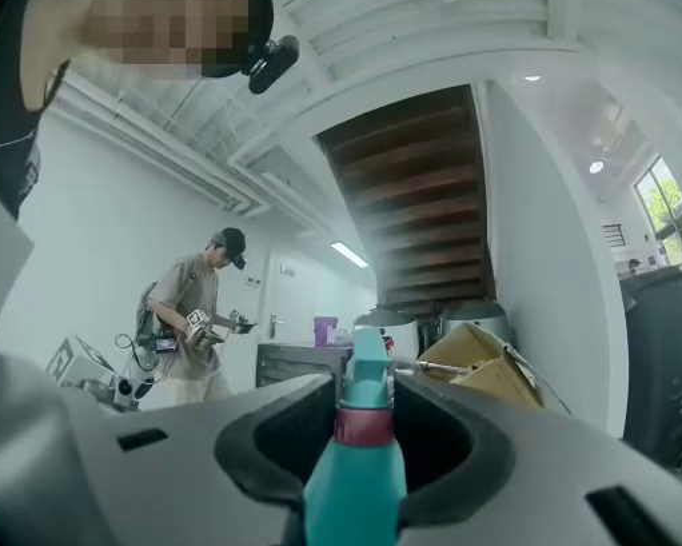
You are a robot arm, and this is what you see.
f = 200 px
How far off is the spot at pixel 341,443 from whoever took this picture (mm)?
82 millimetres
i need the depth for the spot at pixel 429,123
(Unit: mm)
1229 millimetres
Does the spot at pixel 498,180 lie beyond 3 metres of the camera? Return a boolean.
False
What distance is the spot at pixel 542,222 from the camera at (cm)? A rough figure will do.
74 centimetres
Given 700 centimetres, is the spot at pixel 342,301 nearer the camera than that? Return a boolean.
True
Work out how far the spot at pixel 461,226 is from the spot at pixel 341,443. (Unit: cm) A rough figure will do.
207 centimetres
